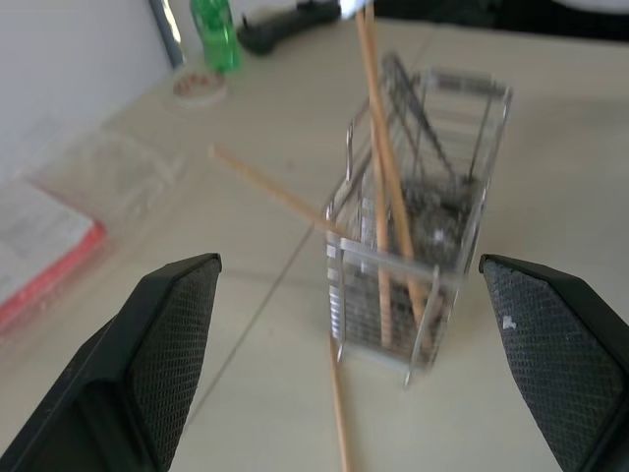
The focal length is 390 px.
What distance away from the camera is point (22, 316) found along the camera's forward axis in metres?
0.356

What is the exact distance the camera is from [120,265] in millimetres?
396

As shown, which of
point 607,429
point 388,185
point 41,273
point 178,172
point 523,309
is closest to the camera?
point 607,429

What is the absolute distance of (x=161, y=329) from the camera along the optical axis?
2.64 inches

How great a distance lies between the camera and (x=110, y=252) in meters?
0.408

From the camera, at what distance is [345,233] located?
22.0 cm

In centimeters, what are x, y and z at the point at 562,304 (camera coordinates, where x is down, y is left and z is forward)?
(1.2, -4.5, 7.0)

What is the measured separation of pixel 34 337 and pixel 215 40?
1.619 ft

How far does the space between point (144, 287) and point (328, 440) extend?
24.7cm

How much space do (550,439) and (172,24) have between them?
1.060m

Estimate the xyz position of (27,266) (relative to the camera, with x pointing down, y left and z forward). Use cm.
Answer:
(2.9, 28.5, 38.0)

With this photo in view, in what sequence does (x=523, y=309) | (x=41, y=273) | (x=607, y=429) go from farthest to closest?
(x=41, y=273) → (x=523, y=309) → (x=607, y=429)

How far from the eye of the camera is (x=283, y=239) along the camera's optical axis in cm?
40.2

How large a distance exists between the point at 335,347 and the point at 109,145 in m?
0.407

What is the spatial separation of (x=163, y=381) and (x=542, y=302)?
73 mm

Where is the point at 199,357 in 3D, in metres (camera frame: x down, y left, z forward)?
(0.026, 0.025, 0.085)

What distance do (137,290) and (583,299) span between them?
3.25 inches

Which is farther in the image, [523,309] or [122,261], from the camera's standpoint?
[122,261]

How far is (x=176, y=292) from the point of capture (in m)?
0.074

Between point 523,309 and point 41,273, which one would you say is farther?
point 41,273

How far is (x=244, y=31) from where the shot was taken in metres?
0.672

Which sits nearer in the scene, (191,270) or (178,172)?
(191,270)

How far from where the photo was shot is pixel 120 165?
48.2 cm
